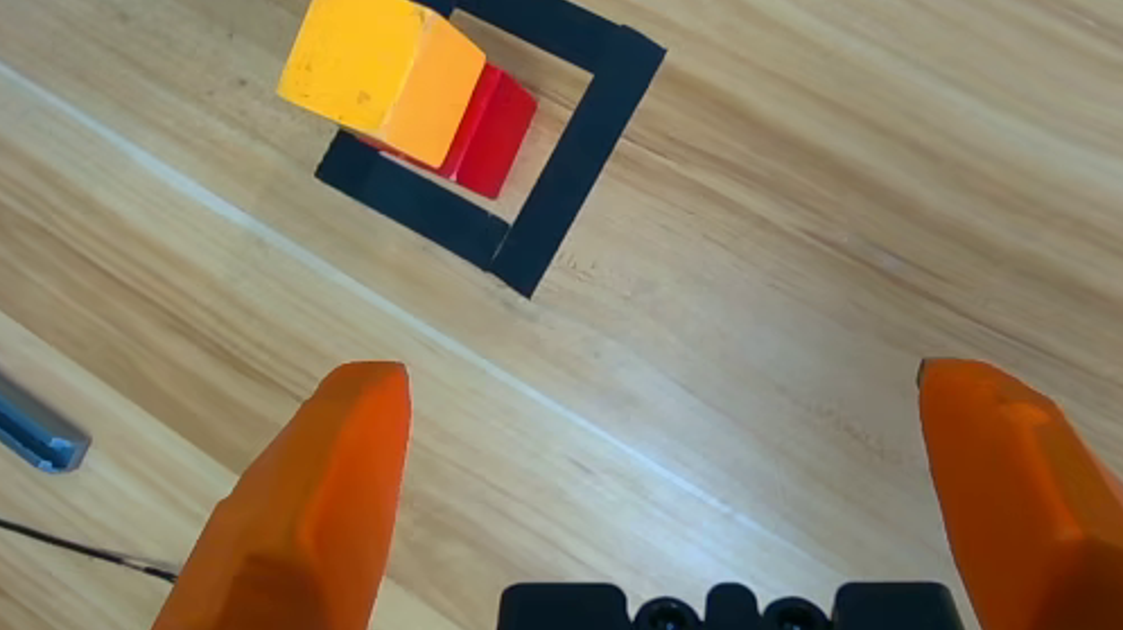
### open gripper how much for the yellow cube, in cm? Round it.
5 centimetres

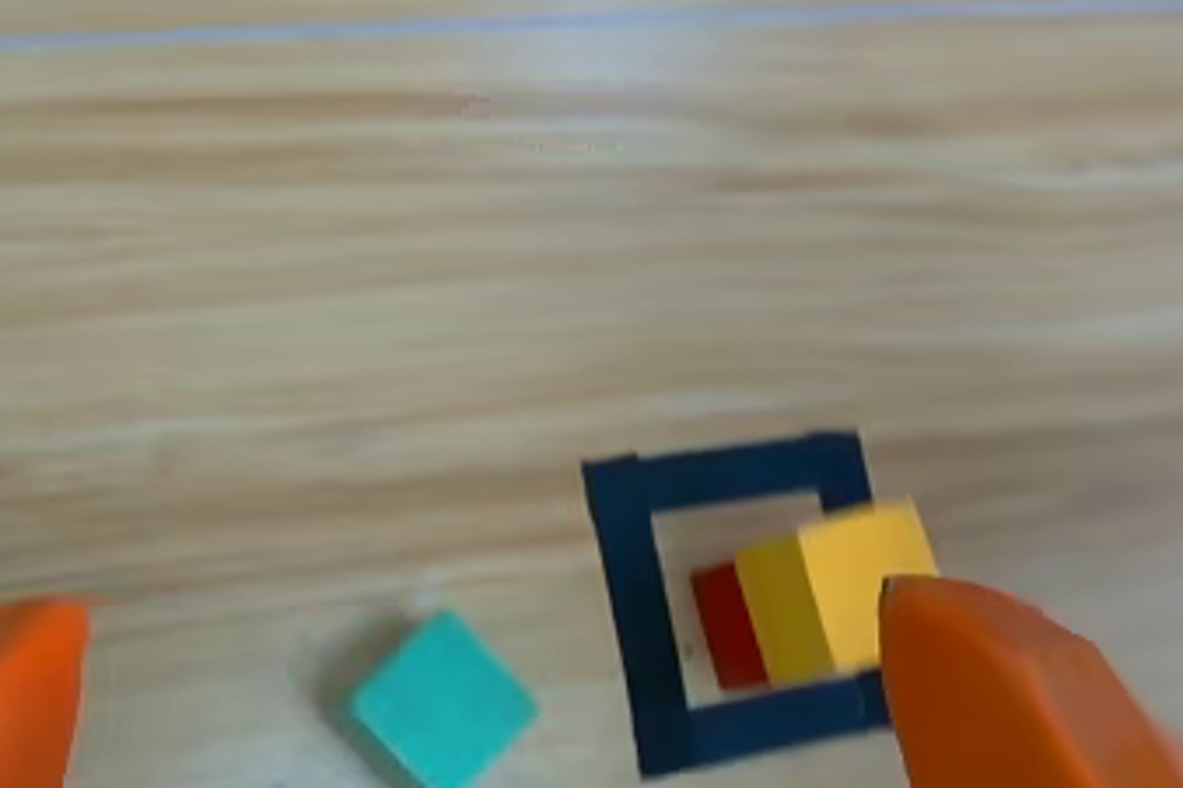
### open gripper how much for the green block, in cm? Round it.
4 centimetres

